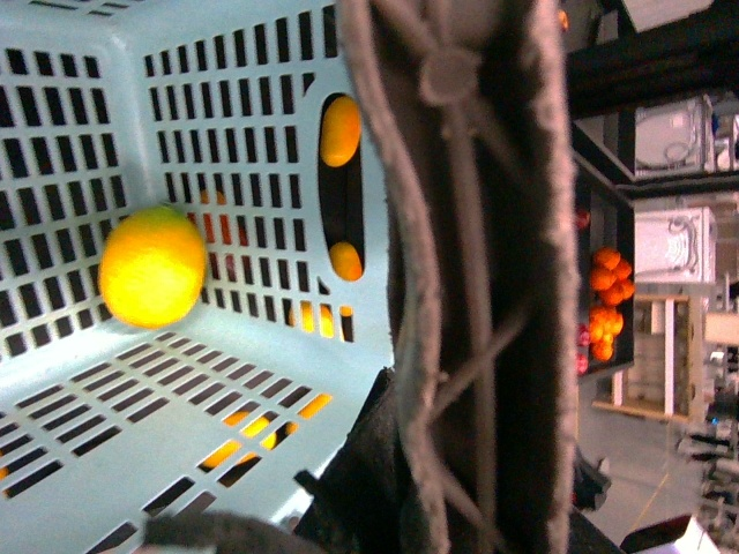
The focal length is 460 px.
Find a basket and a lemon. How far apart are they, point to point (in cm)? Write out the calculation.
Basket: pixel (186, 104), depth ≈ 28.8 cm
Lemon: pixel (152, 266), depth ≈ 28.3 cm
Gap in the image plane ≈ 10.4 cm
Depth gap = 28.8 - 28.3 = 0.5 cm
Straight-line distance = √(gap in the image plane² + depth gap²) = √(10.4² + 0.5²) = 10.4 cm
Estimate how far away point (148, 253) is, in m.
0.281
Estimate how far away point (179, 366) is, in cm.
30.1
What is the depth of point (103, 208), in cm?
30.1
